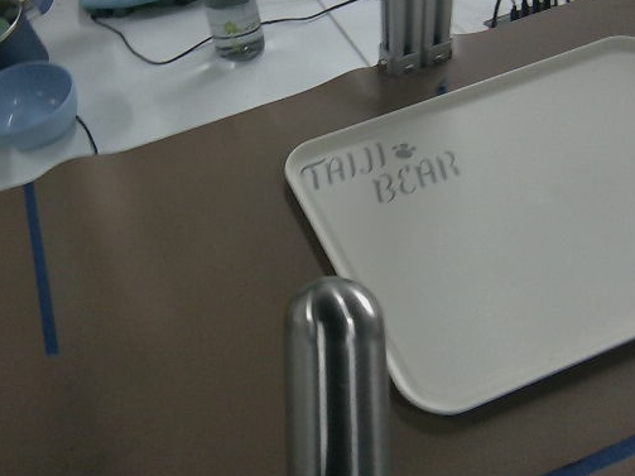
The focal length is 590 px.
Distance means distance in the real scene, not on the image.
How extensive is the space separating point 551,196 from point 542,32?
17.4 centimetres

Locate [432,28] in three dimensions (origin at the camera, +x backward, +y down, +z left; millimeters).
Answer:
(-518, -185, -101)

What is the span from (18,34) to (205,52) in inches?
9.39

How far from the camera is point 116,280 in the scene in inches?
16.47

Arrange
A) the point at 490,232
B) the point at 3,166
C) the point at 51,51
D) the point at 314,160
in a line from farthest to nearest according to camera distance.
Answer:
1. the point at 51,51
2. the point at 3,166
3. the point at 314,160
4. the point at 490,232

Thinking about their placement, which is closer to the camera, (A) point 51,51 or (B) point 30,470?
(B) point 30,470

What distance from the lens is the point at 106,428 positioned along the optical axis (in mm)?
369

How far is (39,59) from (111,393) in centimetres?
55.8

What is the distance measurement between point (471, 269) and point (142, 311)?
23.2 cm

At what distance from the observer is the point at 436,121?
1.585 ft

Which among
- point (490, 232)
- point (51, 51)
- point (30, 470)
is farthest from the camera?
point (51, 51)

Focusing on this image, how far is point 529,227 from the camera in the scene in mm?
429

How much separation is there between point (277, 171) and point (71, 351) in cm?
20.1

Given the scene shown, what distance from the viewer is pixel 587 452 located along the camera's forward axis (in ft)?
1.19

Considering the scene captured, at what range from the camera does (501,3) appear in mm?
738

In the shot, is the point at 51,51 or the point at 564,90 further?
the point at 51,51

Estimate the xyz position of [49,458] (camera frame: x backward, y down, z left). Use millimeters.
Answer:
(-365, 139, 168)

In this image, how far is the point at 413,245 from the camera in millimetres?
425

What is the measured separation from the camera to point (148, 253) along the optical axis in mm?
428

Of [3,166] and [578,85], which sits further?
[3,166]

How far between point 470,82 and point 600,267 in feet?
0.63

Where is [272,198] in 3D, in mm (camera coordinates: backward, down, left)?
(-451, -30, 35)

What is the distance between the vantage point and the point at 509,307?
399 mm
